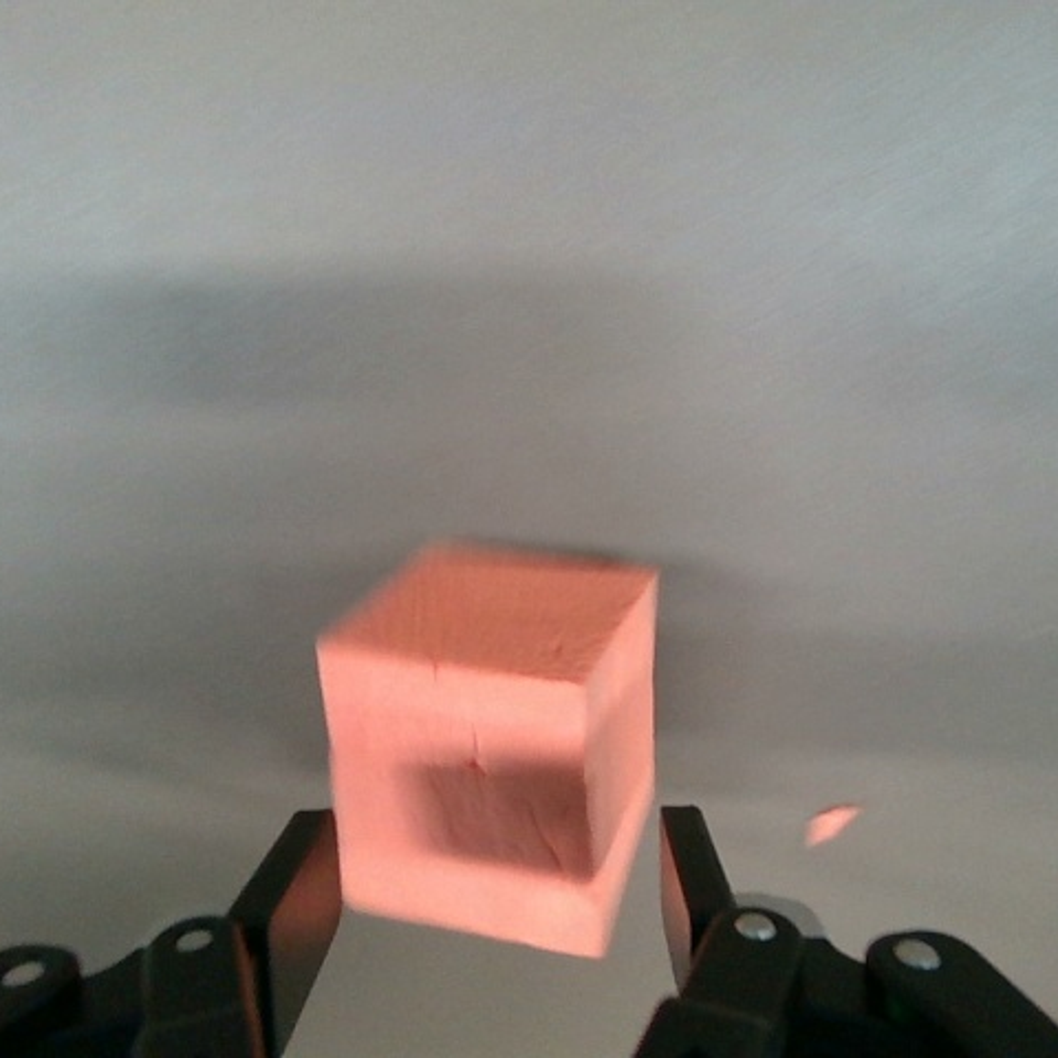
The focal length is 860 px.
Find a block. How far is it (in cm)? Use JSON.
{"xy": [488, 682], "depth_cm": 15.9}
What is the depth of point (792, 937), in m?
0.112
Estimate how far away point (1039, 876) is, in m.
0.243
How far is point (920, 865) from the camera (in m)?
0.245
